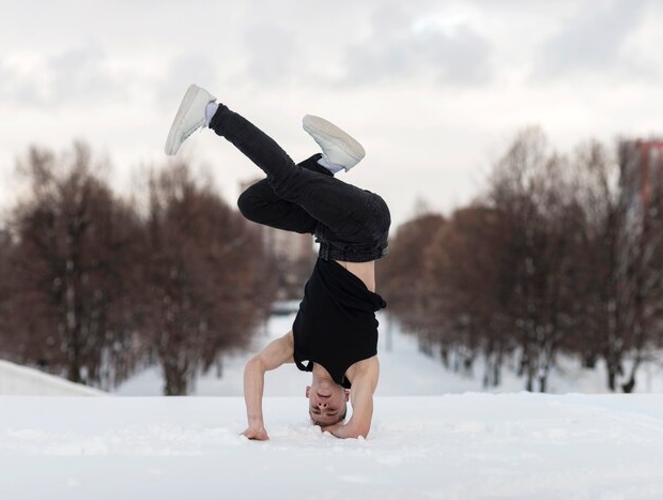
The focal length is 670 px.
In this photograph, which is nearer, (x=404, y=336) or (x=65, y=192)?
(x=65, y=192)

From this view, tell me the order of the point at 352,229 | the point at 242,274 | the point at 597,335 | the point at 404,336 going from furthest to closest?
the point at 404,336, the point at 242,274, the point at 597,335, the point at 352,229

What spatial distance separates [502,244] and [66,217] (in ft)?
50.4

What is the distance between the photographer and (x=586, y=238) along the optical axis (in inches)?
895

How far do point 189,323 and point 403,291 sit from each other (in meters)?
21.6

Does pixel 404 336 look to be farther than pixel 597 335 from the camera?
Yes

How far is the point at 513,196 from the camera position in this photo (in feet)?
77.3

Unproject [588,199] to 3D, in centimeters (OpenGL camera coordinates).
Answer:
(879, 172, -2286)

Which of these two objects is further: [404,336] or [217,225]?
[404,336]

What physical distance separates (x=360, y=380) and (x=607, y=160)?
2117cm

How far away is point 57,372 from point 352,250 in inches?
938

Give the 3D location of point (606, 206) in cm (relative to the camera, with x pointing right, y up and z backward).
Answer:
(930, 148, -2259)

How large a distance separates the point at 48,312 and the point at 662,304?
67.2 ft

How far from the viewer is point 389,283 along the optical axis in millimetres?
49529

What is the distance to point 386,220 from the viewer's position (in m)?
3.83

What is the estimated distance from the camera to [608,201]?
22.3 metres

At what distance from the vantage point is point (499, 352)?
1015 inches

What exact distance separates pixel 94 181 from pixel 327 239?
2192cm

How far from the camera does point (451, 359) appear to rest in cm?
4399

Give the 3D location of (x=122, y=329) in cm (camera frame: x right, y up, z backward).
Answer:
(-850, -322, -2722)

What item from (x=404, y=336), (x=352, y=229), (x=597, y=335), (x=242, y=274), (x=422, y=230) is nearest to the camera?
(x=352, y=229)

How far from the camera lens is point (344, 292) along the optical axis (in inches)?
156

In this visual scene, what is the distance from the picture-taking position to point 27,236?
23204mm
